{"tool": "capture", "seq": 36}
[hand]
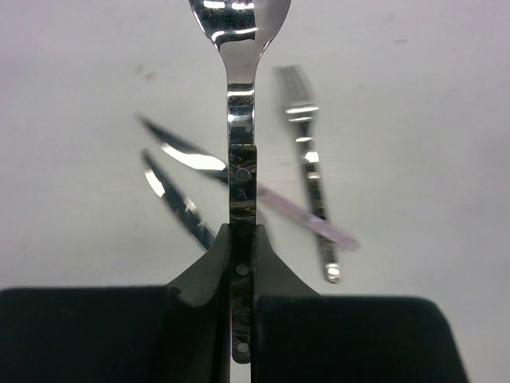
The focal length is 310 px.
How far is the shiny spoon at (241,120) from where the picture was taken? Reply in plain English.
The shiny spoon at (241,120) is at a depth of 12.6cm.
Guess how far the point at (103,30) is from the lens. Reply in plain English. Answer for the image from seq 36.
The point at (103,30) sits 26.9cm from the camera.
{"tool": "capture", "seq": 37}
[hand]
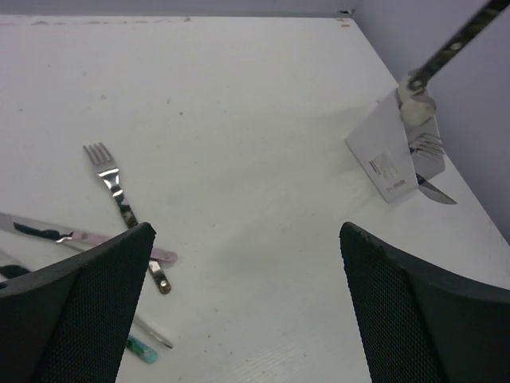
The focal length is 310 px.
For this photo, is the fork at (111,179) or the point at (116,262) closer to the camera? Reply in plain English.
The nearer to the camera, of the fork at (111,179) and the point at (116,262), is the point at (116,262).
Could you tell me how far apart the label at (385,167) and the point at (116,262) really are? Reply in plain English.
Going straight from the label at (385,167) to the point at (116,262) covers 49.2cm.
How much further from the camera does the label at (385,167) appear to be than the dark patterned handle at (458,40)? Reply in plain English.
The label at (385,167) sits deeper in the scene than the dark patterned handle at (458,40), by 24.2cm.
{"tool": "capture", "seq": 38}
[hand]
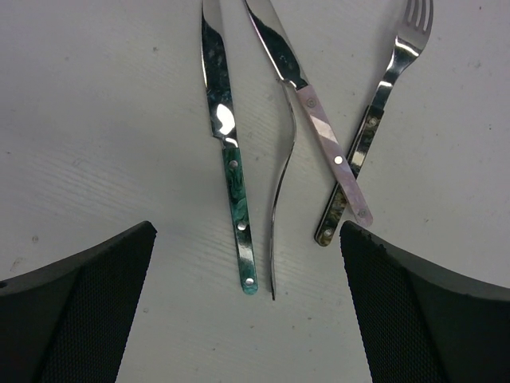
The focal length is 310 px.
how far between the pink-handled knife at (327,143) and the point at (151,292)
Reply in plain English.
Taking depth into account, the pink-handled knife at (327,143) and the point at (151,292) are 17.3cm apart.
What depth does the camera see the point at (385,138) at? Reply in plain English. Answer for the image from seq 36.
The distance between the camera and the point at (385,138) comes out to 31.5cm.
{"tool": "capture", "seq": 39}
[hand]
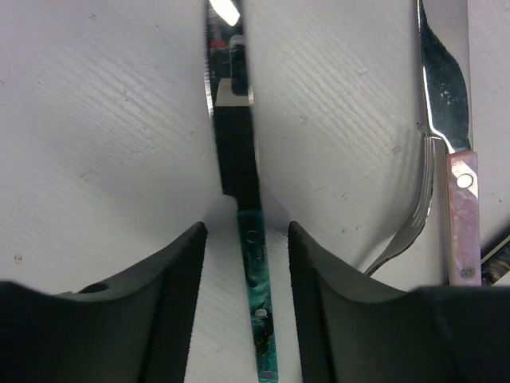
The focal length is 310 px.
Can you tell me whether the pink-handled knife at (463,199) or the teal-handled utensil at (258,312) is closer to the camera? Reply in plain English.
When the pink-handled knife at (463,199) and the teal-handled utensil at (258,312) are compared by distance to the camera, the closer is the pink-handled knife.
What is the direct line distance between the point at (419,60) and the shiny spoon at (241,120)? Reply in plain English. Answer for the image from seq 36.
The Euclidean distance from the point at (419,60) to the shiny spoon at (241,120) measures 29.0cm.
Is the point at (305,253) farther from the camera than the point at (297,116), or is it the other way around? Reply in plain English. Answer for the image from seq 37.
Between the point at (305,253) and the point at (297,116), the object deeper in the scene is the point at (297,116).
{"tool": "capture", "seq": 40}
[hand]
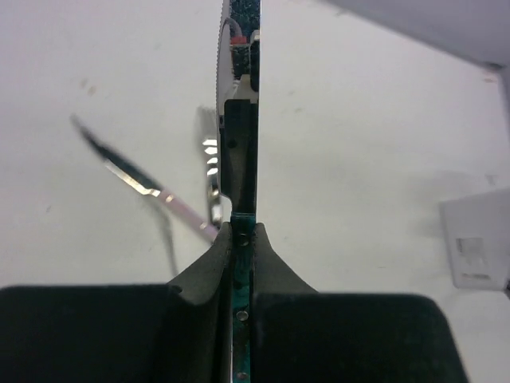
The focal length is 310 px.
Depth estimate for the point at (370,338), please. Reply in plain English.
The point at (370,338) has a depth from the camera of 3.0cm.
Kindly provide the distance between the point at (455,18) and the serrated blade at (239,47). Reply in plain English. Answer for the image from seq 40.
The 3D distance between the point at (455,18) and the serrated blade at (239,47) comes to 67.3cm.
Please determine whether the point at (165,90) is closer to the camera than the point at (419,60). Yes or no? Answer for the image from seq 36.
Yes.
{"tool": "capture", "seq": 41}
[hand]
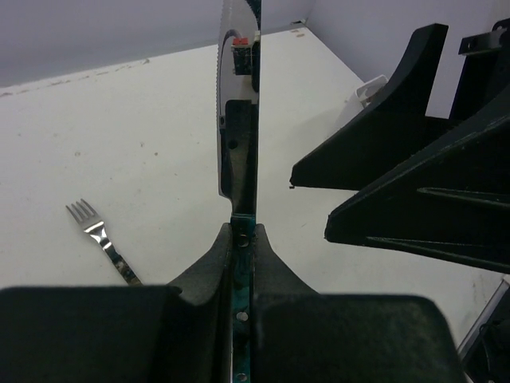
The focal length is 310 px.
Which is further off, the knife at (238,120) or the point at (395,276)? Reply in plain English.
Of the two, the knife at (238,120) and the point at (395,276), the farther is the point at (395,276).
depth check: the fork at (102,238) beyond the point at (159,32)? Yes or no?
No.
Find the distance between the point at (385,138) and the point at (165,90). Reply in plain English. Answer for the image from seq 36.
Straight-line distance, the point at (385,138) to the point at (165,90): 21.8cm.
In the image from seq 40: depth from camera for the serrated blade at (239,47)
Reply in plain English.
The camera sees the serrated blade at (239,47) at a depth of 11.4cm.
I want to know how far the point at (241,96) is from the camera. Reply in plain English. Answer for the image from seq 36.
The depth of the point at (241,96) is 12.5cm.
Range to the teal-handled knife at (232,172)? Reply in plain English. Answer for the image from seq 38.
The camera sees the teal-handled knife at (232,172) at a depth of 22.5cm.
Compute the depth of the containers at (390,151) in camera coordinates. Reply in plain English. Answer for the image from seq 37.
The containers at (390,151) lie at roughly 50.2cm from the camera.
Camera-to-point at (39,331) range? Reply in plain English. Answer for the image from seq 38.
The camera sees the point at (39,331) at a depth of 7.6cm.
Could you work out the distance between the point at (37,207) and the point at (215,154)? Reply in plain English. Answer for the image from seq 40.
The distance from the point at (37,207) to the point at (215,154) is 18.7cm.
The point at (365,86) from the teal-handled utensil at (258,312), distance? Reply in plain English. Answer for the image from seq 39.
The point at (365,86) and the teal-handled utensil at (258,312) are 12.4cm apart.
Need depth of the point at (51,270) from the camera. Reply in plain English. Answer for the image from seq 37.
The depth of the point at (51,270) is 9.3cm.
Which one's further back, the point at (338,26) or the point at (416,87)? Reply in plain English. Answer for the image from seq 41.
From the camera's viewpoint, the farther of the point at (338,26) and the point at (416,87) is the point at (338,26).
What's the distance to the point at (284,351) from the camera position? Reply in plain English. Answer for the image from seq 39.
The point at (284,351) appears at a camera distance of 18.2cm.
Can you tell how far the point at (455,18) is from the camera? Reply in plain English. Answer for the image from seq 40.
The distance between the lens and the point at (455,18) is 59.0cm.
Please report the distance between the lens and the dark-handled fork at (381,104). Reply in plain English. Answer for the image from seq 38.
The distance from the camera to the dark-handled fork at (381,104) is 23.5cm.
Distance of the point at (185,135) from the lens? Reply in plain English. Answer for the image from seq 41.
From where the picture was taken, the point at (185,135) is about 51.4cm away.
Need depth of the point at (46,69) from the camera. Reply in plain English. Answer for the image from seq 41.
The range from the camera to the point at (46,69) is 50.7cm.
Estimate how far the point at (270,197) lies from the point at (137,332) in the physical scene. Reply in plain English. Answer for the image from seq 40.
The point at (137,332) and the point at (270,197) sit about 35.6cm from each other.
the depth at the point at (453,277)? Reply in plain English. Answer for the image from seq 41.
The point at (453,277) is at a depth of 51.6cm.
